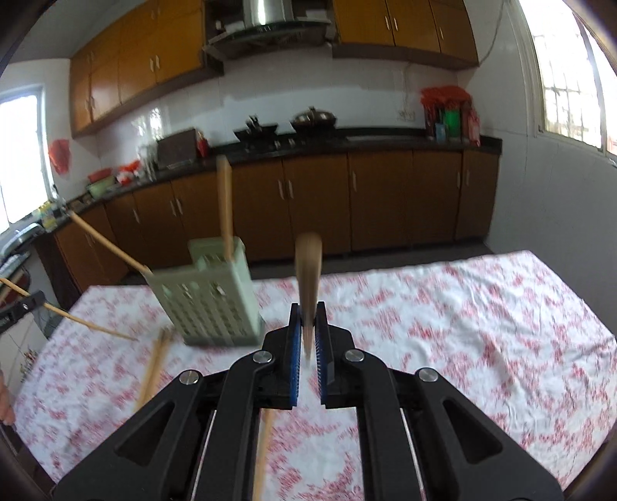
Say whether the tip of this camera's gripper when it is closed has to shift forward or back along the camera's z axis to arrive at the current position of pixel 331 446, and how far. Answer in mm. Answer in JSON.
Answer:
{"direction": "forward", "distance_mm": 49}

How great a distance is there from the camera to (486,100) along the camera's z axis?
1.109 meters

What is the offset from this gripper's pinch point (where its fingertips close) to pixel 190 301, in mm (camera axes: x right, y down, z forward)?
(-145, 26, 133)

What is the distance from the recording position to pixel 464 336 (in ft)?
0.884

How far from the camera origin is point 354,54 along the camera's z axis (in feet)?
4.179

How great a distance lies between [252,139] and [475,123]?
1513 millimetres

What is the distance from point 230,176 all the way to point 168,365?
1.217 metres

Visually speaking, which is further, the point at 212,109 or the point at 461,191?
the point at 212,109

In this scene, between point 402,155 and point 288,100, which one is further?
point 288,100

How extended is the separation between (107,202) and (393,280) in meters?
2.000

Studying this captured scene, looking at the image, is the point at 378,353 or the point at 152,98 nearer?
the point at 378,353

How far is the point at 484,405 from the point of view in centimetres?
17.1

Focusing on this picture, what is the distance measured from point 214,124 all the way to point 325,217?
1.197 metres

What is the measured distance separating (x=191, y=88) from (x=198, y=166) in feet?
2.849

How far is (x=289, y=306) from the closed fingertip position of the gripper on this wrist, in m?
0.252

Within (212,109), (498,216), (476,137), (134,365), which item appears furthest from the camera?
(212,109)

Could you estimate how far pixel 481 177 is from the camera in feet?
4.137

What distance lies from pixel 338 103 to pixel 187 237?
147.3 centimetres

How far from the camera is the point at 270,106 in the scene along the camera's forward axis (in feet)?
5.135

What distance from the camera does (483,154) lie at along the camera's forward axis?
1181 mm

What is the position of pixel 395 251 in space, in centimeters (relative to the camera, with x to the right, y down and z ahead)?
(61.3, 0.4, 160.8)

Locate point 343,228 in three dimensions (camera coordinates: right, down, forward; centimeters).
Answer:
(22.2, -13.8, 147.4)

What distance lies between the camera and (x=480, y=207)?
1.371 metres

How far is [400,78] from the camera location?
1.421m

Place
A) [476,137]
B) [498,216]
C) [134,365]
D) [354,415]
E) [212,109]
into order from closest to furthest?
1. [354,415]
2. [134,365]
3. [476,137]
4. [498,216]
5. [212,109]

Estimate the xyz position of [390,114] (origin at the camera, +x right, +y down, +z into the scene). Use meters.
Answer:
(0.644, -1.073, 1.578)

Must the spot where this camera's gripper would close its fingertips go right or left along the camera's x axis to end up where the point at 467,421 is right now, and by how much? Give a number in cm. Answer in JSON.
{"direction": "right", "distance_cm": 4.5}
